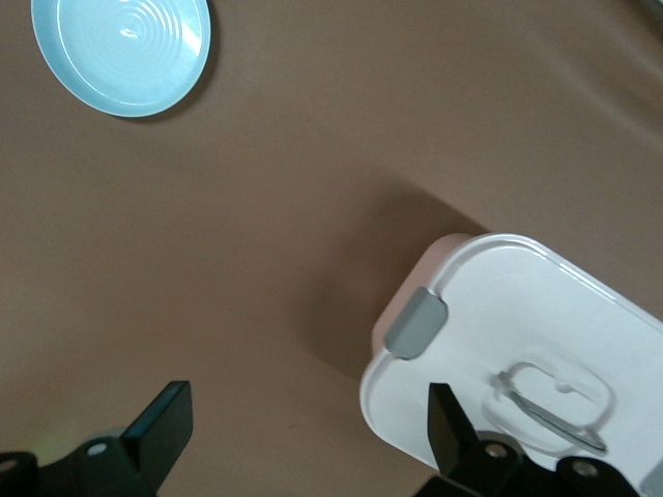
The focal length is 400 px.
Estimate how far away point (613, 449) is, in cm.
39.6
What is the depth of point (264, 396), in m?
0.547
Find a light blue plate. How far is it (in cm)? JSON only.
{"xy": [130, 56], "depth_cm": 43.7}
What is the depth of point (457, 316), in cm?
35.6
